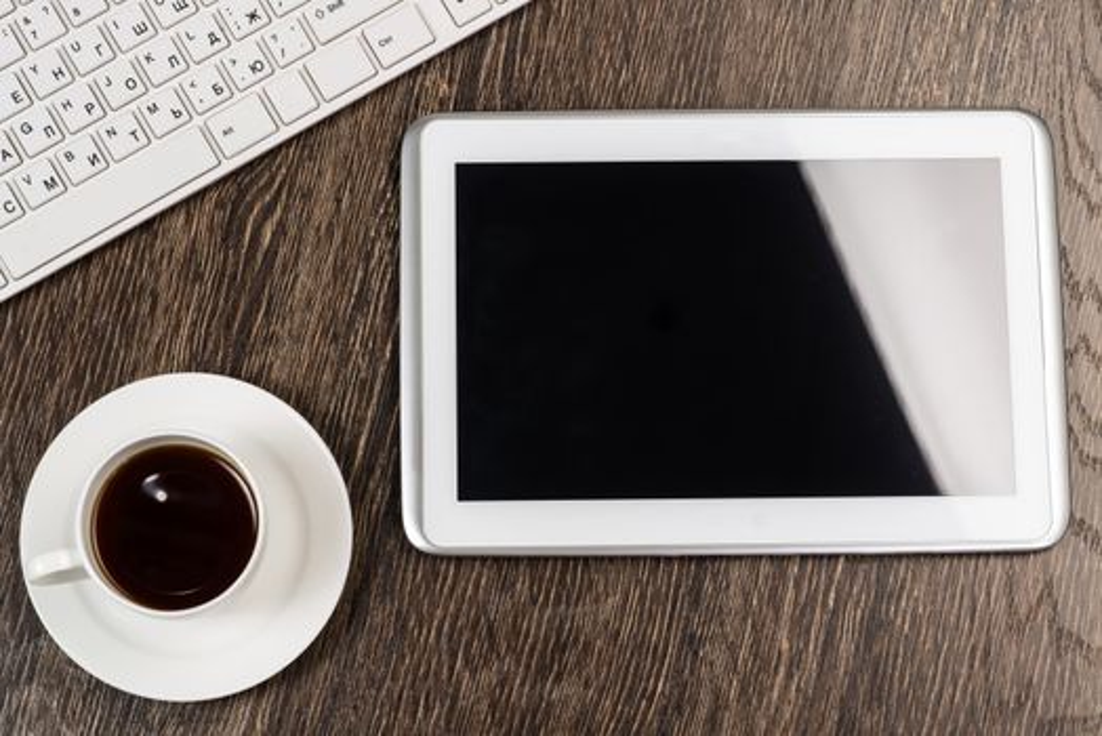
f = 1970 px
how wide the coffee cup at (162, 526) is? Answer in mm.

69 mm

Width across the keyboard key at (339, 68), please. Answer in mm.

23 mm

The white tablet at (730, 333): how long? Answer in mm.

255 mm

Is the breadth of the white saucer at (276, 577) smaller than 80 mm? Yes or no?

no

